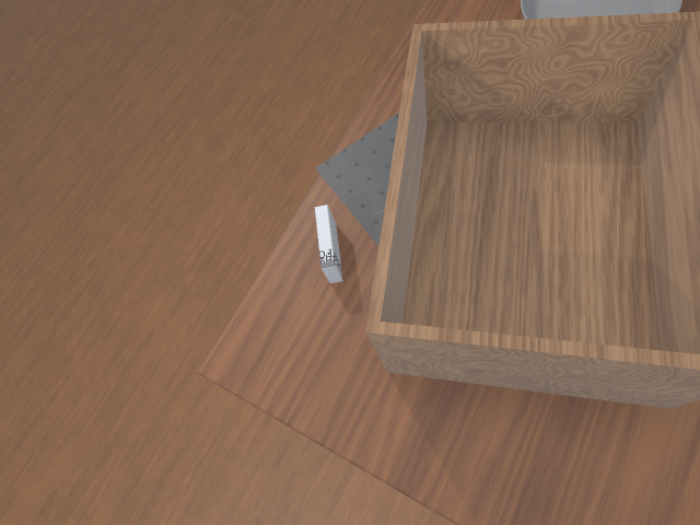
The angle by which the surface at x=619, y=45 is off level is 90 deg.
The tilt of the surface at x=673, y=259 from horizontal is 90 deg.
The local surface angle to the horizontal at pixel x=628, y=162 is 0 deg.
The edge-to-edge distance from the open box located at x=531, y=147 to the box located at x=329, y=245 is 50 millimetres.
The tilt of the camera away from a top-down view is 27 deg.
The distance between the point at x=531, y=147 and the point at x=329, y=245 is 209 millimetres.
